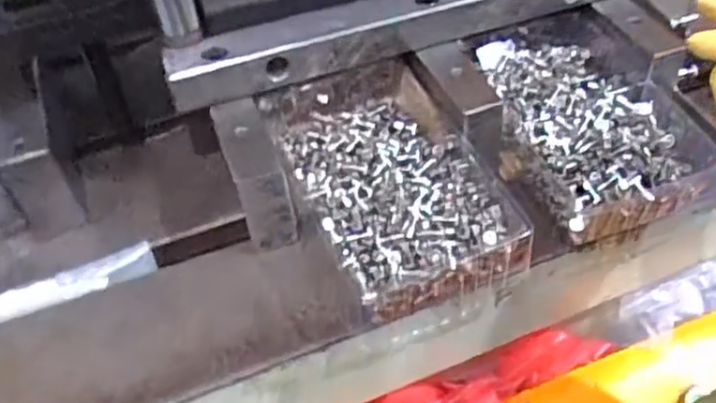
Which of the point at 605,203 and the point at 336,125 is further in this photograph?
the point at 336,125

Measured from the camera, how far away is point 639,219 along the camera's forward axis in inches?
19.09

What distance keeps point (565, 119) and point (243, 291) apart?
28.4cm

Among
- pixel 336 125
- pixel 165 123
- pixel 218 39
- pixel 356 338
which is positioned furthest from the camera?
pixel 165 123

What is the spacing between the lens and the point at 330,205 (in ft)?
1.621

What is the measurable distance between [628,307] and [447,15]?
0.300 metres

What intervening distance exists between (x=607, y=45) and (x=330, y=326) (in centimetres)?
35.3

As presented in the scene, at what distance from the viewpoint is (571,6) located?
0.572 meters

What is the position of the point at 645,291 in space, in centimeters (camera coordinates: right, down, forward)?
(25.1, 7.8, 58.0)

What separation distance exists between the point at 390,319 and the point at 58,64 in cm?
33.2

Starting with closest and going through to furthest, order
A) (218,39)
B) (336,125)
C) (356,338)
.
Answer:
(356,338) → (218,39) → (336,125)

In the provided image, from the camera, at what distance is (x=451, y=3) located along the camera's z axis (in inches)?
20.66

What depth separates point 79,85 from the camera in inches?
22.24

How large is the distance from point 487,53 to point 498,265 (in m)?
0.205

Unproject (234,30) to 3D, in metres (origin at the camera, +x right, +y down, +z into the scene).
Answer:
(-0.092, -0.129, 0.511)

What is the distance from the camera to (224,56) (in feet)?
1.630

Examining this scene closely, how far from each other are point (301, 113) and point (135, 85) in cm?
14.2

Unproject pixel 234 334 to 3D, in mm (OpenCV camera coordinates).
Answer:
(-82, 89, 462)

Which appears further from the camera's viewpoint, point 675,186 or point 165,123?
point 165,123

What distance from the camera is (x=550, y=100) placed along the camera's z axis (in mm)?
551

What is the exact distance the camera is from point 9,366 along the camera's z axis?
1.516ft

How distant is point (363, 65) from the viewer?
0.535 metres

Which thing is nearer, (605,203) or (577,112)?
(605,203)
